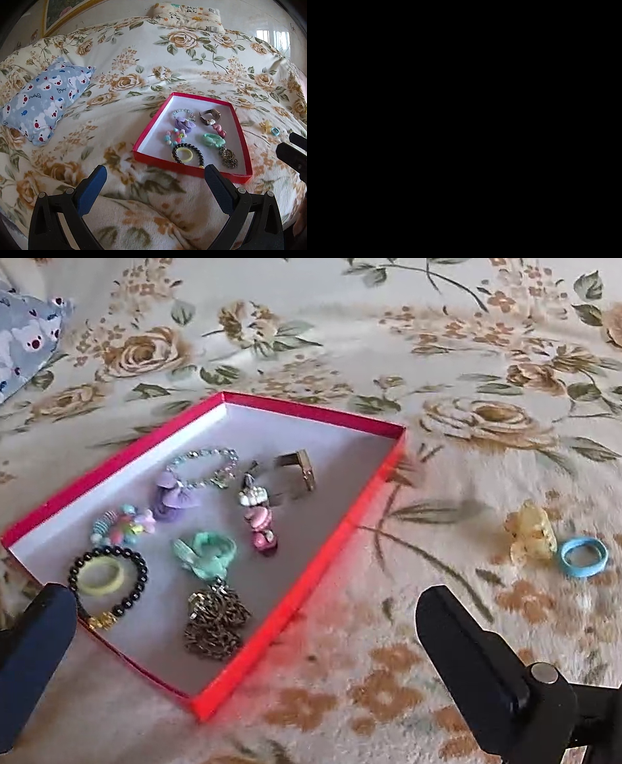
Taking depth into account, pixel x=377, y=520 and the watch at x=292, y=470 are 9 centimetres apart.
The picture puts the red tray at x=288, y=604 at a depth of 22 centimetres.
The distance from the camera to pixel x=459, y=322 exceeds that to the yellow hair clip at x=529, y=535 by 31 centimetres.
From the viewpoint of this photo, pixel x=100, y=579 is 25 centimetres away.
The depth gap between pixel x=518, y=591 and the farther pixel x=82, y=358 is 41 centimetres.
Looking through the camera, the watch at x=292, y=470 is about 35 centimetres away.
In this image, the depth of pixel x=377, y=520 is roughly 30 centimetres.
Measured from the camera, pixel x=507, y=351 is 51 centimetres away.
